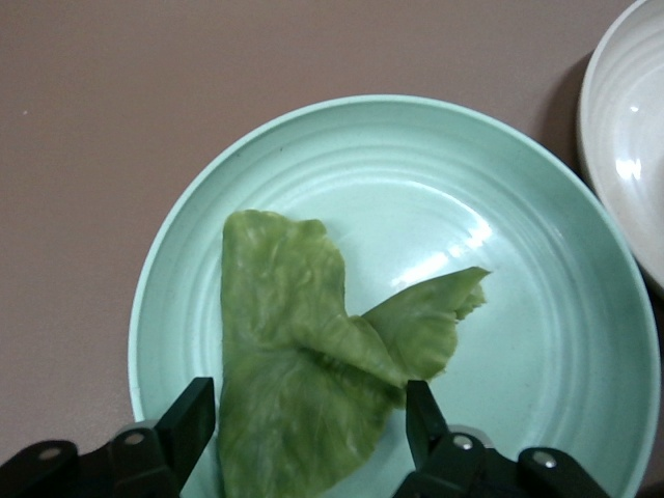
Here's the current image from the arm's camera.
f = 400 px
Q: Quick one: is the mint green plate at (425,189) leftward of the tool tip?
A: No.
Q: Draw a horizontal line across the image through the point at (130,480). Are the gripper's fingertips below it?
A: No.
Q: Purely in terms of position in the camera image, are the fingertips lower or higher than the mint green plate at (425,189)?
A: The fingertips are lower in the camera image.
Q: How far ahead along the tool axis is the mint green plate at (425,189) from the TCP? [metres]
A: 0.027 metres along the approach axis.
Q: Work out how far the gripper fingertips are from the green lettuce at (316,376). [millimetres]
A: I'd put it at 18 millimetres.
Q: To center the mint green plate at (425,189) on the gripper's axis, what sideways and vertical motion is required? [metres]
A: Move 0.052 metres right and 0.089 metres up.
